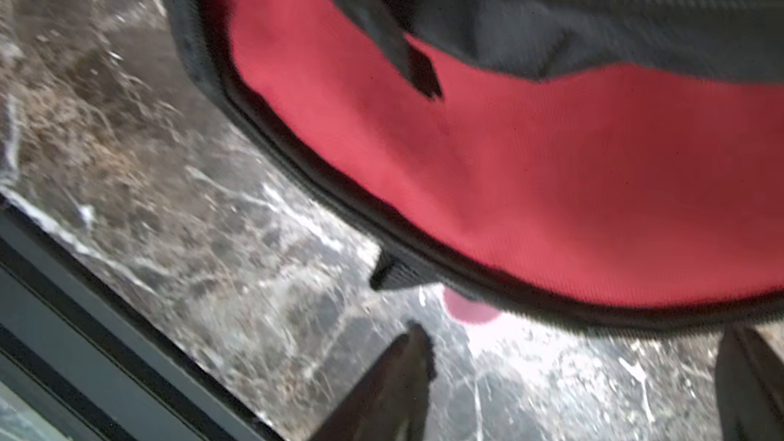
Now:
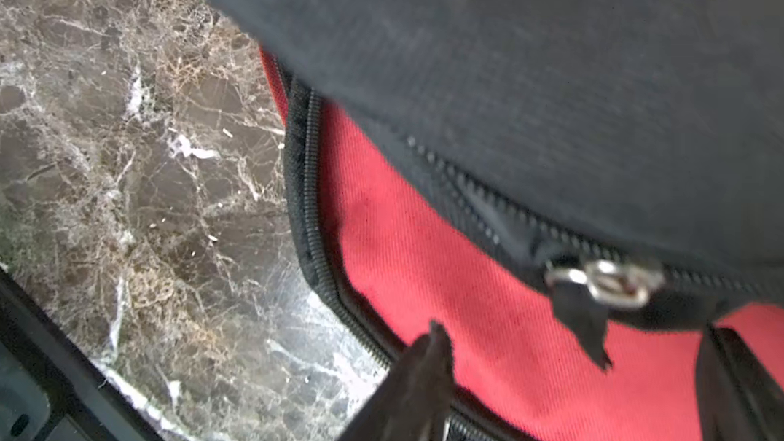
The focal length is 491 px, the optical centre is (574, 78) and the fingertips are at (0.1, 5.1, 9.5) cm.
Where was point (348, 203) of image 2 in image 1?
out of view
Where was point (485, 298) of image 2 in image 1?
[410, 107]
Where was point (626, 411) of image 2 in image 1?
[567, 233]
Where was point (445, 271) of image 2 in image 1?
[357, 71]
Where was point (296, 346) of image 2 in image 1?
[220, 174]
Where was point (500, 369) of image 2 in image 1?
[423, 181]
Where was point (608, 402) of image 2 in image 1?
[546, 222]
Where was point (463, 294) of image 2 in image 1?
[381, 100]
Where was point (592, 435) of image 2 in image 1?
[528, 254]
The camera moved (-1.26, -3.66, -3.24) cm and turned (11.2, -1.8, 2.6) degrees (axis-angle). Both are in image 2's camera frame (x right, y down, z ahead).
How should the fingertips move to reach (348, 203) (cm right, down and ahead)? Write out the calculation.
Match in image 1: out of view, so can't triangulate
Depth ≈ 19.1 cm
Right of the camera ≈ -8.8 cm
Down from the camera ≈ 4.5 cm
Offset = (right, down, depth) − fingertips = (-8.8, 4.5, 19.1) − (0.1, 5.1, 9.5) = (-8.9, -0.6, 9.6) cm
Would closing now pinch that exact spot? no
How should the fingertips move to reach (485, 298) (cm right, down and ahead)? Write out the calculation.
Match in image 1: (410, 107)
Lens distortion: small, but non-square pixels can throw off triangulation
Depth ≈ 18.0 cm
Right of the camera ≈ -3.3 cm
Down from the camera ≈ 7.5 cm
Offset = (right, down, depth) − fingertips = (-3.3, 7.5, 18.0) − (0.1, 5.1, 9.5) = (-3.4, 2.4, 8.5) cm
Would closing now pinch that exact spot? no
